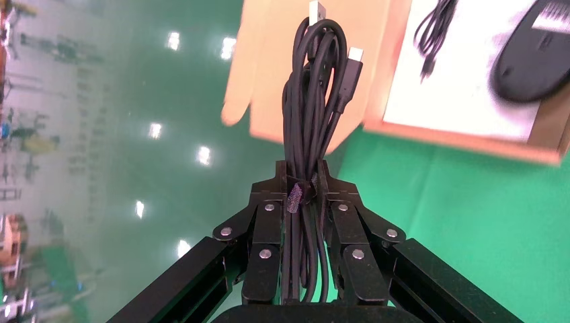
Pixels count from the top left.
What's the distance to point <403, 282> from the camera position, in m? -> 0.10 m.
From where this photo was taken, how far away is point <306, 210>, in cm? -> 15 cm.
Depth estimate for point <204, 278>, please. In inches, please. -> 4 in.
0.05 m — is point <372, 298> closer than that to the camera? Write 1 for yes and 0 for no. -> 0
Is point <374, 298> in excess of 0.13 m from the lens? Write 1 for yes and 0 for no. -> 0
